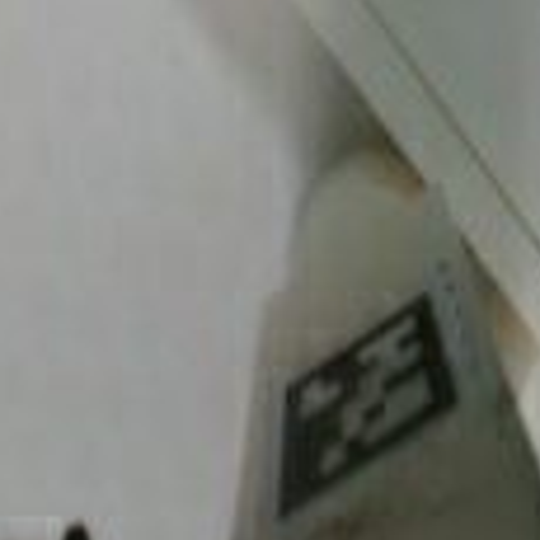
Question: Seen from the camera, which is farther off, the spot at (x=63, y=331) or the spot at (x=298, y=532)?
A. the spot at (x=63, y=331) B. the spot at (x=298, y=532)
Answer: A

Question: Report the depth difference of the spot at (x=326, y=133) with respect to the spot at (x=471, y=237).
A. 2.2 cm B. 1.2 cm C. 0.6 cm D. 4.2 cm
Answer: A

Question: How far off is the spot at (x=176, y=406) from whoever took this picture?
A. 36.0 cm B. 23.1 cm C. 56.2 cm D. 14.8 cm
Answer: D

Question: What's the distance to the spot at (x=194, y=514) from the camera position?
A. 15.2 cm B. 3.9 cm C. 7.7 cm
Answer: A

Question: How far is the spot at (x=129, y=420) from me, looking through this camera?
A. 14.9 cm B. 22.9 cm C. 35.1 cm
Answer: A

